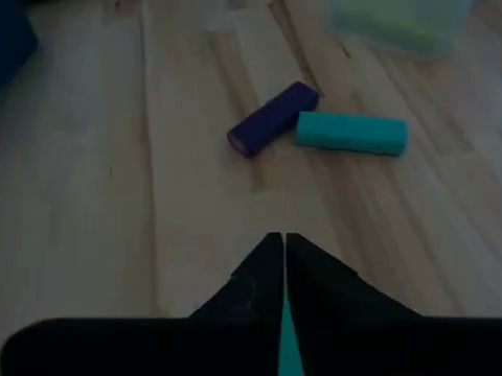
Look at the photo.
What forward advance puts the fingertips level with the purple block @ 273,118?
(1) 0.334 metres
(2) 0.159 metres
2
